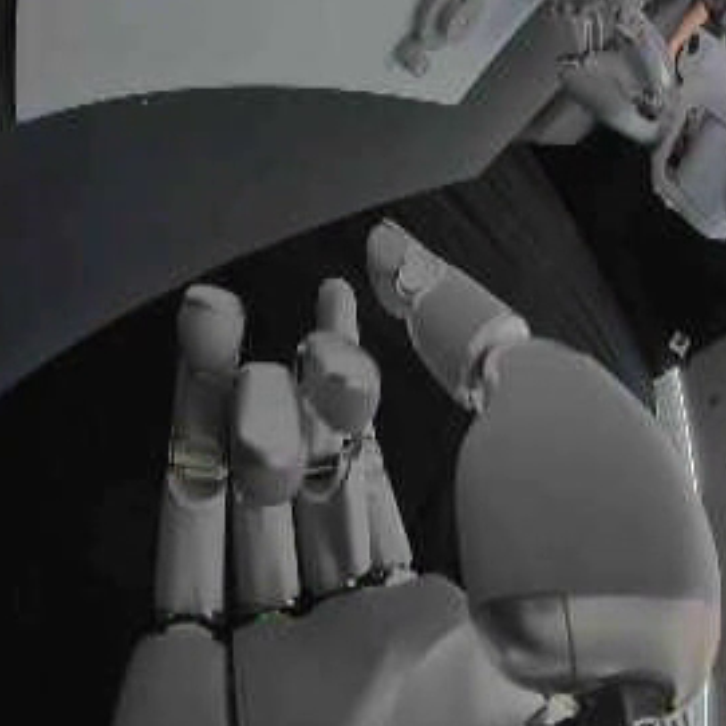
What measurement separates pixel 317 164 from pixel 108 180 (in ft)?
0.60

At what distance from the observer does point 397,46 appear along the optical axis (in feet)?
0.71

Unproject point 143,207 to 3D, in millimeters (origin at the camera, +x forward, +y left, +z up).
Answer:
(190, 132, 73)

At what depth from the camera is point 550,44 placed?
382 millimetres

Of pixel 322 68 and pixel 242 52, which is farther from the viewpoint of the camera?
pixel 322 68

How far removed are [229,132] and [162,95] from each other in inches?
2.25

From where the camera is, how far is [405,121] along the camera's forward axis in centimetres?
34.3

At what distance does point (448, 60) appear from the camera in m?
0.27

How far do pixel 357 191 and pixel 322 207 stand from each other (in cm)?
5.6

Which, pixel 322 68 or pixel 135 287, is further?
pixel 135 287

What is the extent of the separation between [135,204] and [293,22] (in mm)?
118

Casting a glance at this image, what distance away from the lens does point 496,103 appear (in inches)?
18.45

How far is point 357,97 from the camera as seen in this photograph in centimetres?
25.6

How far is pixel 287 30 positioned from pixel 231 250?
181mm

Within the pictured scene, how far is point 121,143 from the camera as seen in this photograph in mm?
144

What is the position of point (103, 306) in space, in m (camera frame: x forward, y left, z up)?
(0.224, 0.186, 0.032)

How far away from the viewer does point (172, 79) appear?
13.3cm

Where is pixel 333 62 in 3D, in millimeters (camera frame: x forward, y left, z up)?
(197, 22, 148)

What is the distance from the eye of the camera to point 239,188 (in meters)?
0.25

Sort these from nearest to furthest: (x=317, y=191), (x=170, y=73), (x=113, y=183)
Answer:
(x=170, y=73)
(x=113, y=183)
(x=317, y=191)

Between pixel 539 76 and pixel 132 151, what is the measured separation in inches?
23.02

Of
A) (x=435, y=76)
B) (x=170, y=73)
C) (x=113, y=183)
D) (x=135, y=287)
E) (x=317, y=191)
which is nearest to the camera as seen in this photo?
(x=170, y=73)
